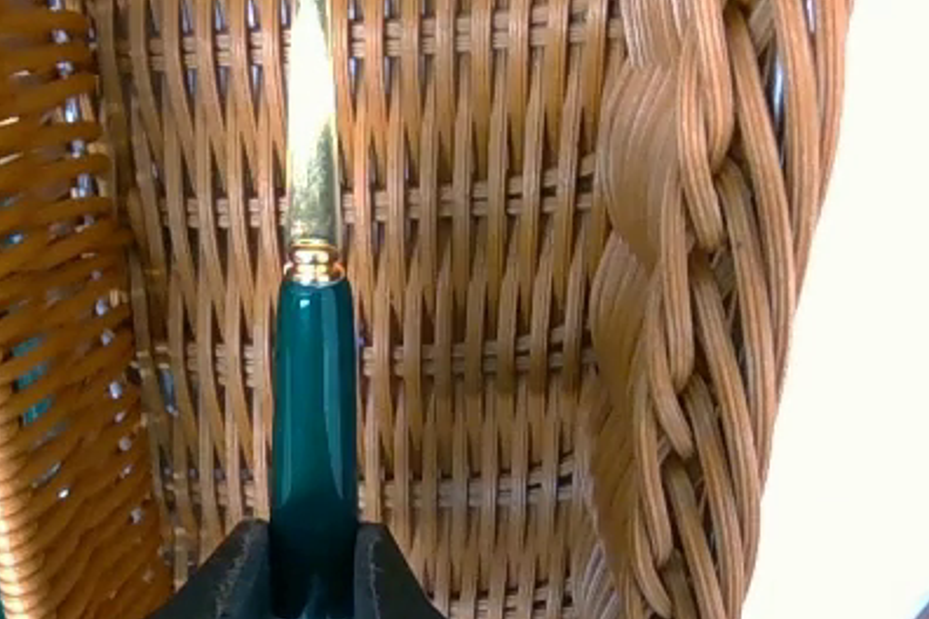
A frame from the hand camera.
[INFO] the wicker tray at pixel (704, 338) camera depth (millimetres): 107
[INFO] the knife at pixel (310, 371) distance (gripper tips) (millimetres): 36
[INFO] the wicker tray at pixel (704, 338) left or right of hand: right
